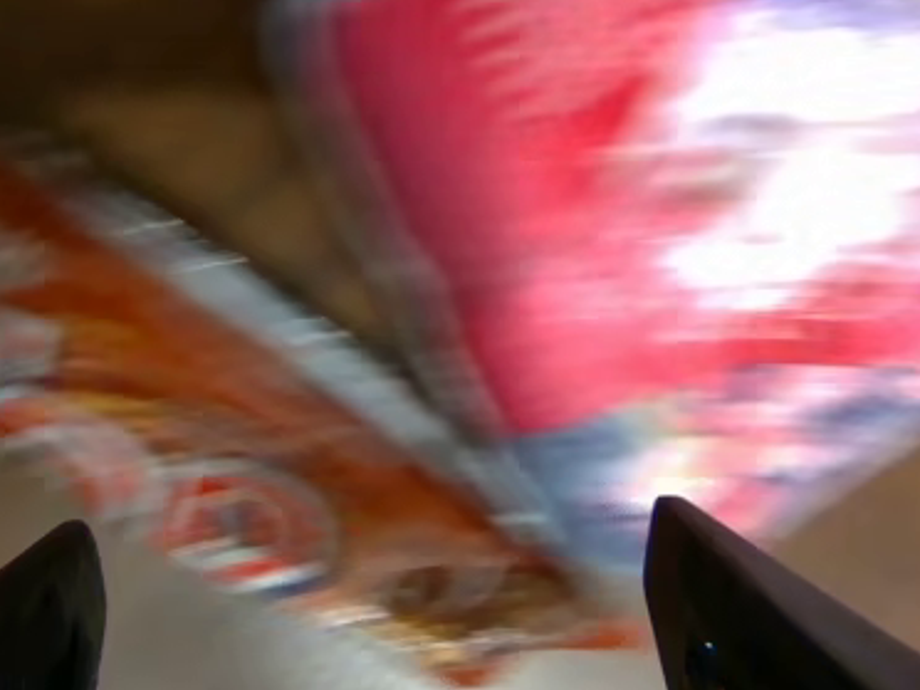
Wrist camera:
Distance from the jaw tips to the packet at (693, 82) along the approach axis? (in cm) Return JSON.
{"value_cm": 5.3}

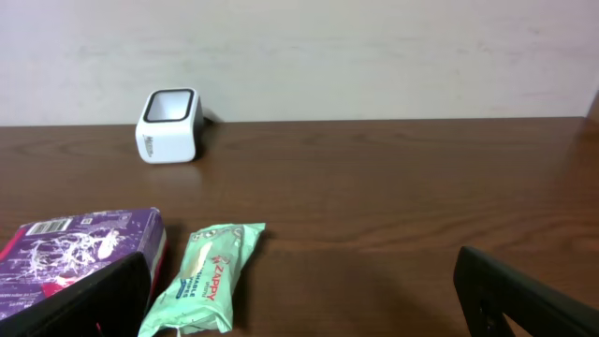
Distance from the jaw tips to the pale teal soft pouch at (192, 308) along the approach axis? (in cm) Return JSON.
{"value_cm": 8.7}

